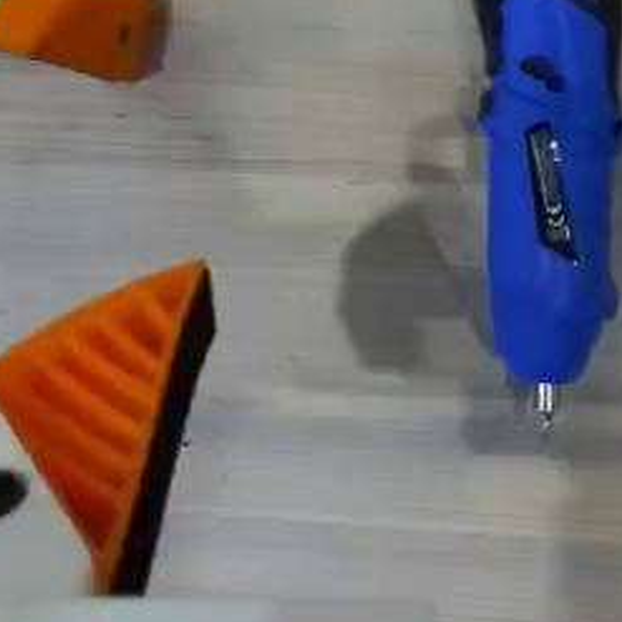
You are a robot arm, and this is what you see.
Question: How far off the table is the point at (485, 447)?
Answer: 0.0cm

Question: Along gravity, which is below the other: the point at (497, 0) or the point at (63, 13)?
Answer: the point at (497, 0)

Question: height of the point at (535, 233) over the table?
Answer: 4.3cm

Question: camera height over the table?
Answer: 37.5cm

